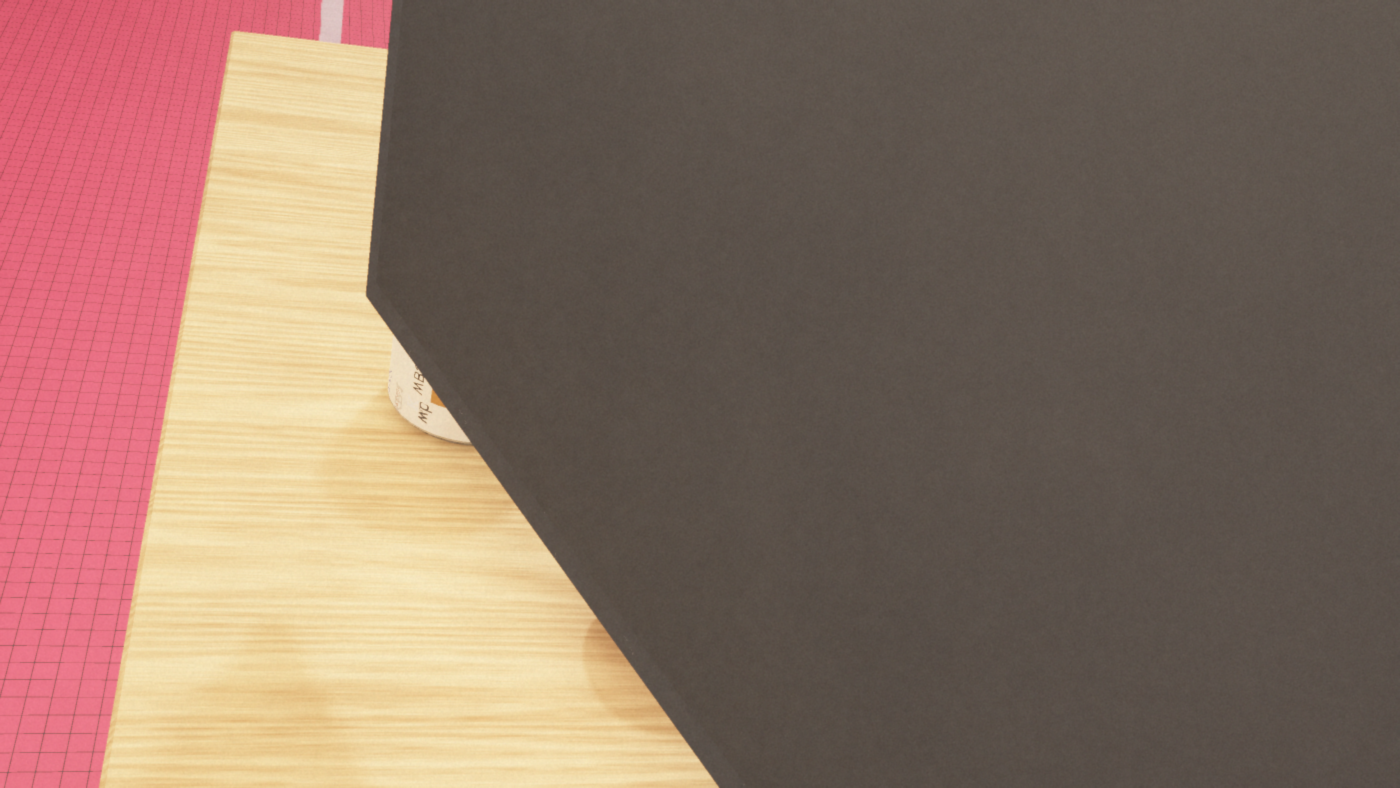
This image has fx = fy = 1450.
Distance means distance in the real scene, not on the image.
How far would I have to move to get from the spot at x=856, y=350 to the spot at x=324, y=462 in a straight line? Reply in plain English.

It's about 36.2 cm.

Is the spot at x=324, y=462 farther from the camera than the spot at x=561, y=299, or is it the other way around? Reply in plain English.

The spot at x=324, y=462 sits farther back.

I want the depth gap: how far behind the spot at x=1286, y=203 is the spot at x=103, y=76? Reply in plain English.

254.3 cm behind.

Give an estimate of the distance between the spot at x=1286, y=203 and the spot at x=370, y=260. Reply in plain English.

It's about 36.6 cm.

